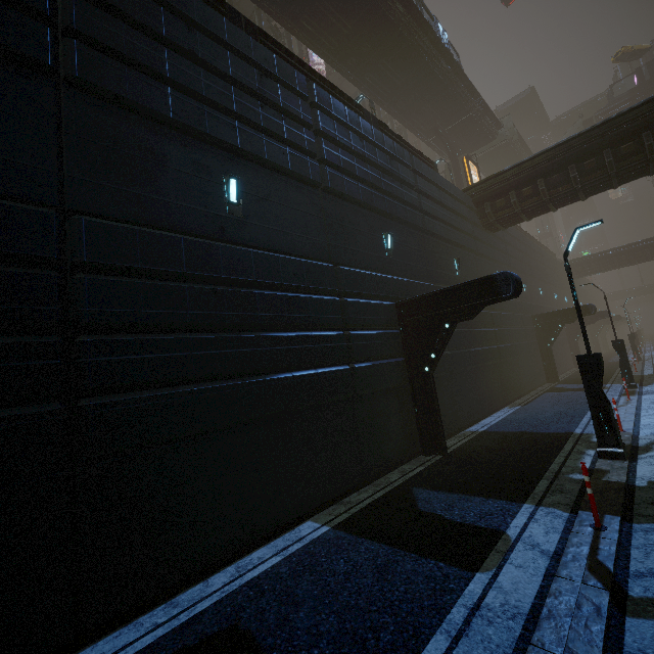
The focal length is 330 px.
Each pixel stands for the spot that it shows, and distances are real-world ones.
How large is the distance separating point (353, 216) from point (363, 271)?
1.97 metres

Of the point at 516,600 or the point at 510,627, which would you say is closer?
the point at 510,627

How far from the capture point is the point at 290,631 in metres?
3.94

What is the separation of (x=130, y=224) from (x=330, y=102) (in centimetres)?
808

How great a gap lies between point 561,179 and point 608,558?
699 inches

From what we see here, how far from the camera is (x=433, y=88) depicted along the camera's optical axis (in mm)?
25109

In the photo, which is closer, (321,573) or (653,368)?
(321,573)

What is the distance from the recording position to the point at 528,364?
21578 millimetres

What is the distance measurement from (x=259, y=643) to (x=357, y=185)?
36.0 ft

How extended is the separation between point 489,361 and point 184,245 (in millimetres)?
14953

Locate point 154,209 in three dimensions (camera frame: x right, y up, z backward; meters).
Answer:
(-3.20, 2.17, -6.07)

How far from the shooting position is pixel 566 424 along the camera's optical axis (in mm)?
11445

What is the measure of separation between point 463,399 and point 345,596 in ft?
35.3

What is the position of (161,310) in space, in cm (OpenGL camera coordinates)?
(-283, 29, -560)

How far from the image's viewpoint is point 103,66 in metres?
5.72

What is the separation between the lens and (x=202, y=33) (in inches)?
298

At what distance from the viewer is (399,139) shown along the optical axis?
604 inches

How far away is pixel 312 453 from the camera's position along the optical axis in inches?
296

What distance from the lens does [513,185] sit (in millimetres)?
17656

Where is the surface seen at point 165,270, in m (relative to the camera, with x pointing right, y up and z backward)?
(-2.86, 1.00, -5.77)

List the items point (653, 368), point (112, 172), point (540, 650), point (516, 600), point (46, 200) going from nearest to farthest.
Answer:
point (540, 650) → point (516, 600) → point (46, 200) → point (112, 172) → point (653, 368)

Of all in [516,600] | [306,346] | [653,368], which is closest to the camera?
[516,600]

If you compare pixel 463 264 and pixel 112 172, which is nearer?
pixel 112 172
